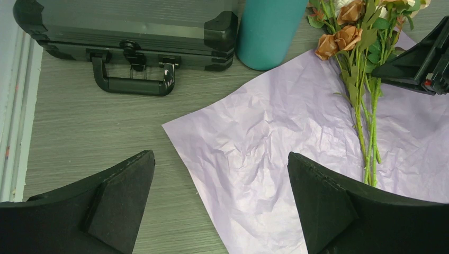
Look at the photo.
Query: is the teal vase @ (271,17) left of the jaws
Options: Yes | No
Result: No
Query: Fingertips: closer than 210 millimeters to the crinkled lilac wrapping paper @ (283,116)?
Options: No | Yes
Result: No
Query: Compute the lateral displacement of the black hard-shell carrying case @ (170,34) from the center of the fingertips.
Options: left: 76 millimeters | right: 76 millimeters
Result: left: 76 millimeters
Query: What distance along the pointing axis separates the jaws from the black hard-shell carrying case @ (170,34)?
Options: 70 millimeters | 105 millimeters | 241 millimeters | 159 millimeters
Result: 241 millimeters
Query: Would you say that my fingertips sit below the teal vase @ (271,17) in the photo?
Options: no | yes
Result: yes
